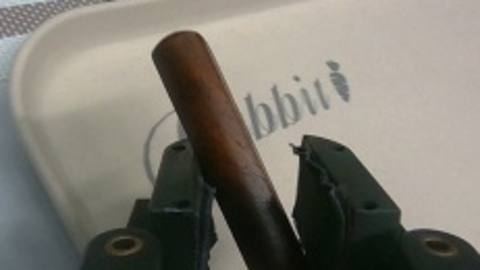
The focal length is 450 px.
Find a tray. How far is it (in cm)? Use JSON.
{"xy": [445, 98], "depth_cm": 21.0}
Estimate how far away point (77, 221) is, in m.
0.111
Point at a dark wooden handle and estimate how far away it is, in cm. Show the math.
Location: (227, 138)
Edge pixels: (233, 238), (286, 214)
Size in pixels = √((286 - 233)² + (238 - 214)²) = 58 px
Actual size ≈ 1.1 cm
Depth = focal length · actual size / size in pixels = 450 · 1.1 / 58 = 8.5 cm
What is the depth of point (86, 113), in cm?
13.2
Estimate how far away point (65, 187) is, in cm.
11.5
